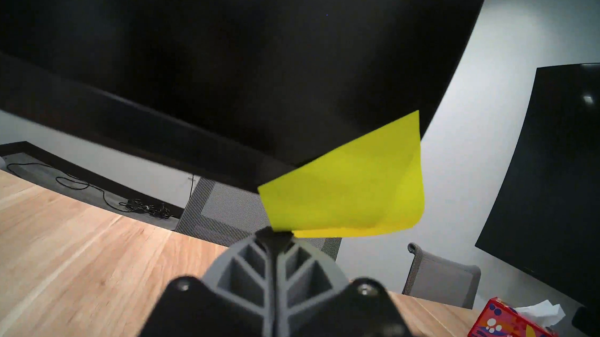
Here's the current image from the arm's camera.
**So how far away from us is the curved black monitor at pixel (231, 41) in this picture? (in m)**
It's roughly 0.067 m from the lens.

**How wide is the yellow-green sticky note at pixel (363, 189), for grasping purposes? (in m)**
That'd be about 0.070 m.

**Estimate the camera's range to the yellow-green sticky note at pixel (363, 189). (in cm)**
Roughly 10.6 cm.

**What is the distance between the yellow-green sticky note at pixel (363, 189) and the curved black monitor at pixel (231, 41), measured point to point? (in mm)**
Looks like 76 mm.

